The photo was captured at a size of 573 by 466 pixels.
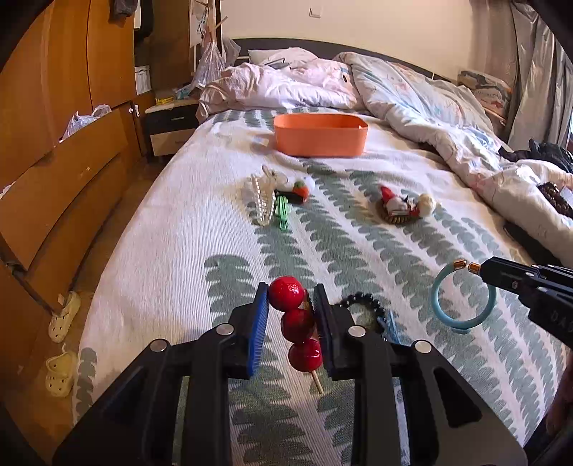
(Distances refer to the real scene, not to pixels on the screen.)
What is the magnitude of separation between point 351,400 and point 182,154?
55.9cm

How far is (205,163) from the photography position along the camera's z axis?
393 millimetres

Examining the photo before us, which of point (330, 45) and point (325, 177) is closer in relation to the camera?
point (325, 177)

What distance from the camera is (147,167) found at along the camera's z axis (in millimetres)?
1317

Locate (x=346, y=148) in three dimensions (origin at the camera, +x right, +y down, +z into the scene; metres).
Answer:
(0.119, -0.172, 0.417)

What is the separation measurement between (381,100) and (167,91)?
4.995 ft

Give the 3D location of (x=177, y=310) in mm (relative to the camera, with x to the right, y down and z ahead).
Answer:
(-99, 69, 172)

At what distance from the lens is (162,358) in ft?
0.183

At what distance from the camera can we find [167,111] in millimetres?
1128

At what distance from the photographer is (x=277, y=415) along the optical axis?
0.117m

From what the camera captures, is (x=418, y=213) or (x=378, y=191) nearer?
(x=418, y=213)

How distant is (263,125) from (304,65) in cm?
61.5

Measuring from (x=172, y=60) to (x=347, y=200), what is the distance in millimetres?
1734

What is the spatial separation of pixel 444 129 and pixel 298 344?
678mm

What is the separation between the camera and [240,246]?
0.240m

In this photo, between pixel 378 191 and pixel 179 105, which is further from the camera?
pixel 179 105

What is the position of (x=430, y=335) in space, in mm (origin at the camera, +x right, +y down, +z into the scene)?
(139, 99, 166)

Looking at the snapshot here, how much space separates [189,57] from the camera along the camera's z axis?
110.3cm

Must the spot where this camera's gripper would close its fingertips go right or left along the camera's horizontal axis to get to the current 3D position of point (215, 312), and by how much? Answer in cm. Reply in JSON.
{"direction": "left", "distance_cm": 6.3}

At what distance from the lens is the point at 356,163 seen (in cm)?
41.6

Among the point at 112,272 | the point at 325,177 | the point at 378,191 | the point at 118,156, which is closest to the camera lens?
the point at 112,272

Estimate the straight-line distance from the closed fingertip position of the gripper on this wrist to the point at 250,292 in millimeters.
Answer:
79

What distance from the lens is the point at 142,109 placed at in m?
1.130

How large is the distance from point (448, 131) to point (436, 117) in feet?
2.408

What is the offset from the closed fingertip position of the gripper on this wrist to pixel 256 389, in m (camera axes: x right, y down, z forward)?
(-0.022, 0.079, 0.001)

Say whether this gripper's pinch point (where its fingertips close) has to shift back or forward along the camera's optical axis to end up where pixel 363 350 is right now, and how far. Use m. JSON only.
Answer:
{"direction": "back", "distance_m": 0.068}

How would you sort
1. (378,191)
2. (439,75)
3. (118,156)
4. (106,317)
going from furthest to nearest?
(439,75) > (118,156) > (378,191) > (106,317)
